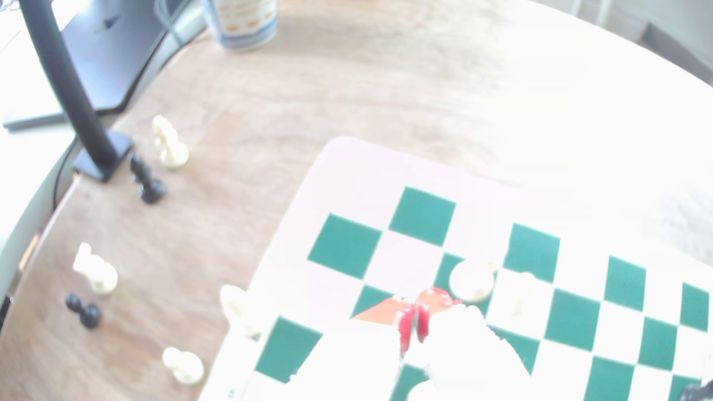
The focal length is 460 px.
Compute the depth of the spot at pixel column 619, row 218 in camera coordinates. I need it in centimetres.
I'd estimate 29.7 centimetres.
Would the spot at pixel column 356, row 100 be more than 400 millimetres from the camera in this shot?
no
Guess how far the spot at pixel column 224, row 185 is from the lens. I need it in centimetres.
The camera is 30.1 centimetres from the spot at pixel column 224, row 185.
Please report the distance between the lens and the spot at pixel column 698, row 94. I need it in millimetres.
Roughly 398 millimetres.
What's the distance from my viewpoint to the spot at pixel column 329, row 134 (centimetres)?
Around 32.7 centimetres.
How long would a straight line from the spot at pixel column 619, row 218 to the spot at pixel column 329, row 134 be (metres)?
Looks like 0.225 metres.
